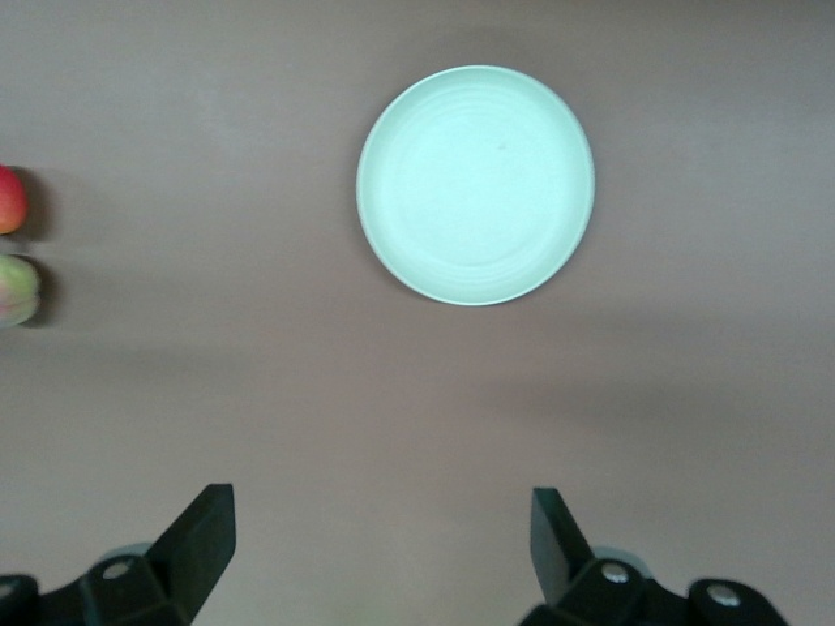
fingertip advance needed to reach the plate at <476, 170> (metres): 0.36
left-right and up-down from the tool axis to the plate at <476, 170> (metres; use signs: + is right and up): [+0.07, +0.16]
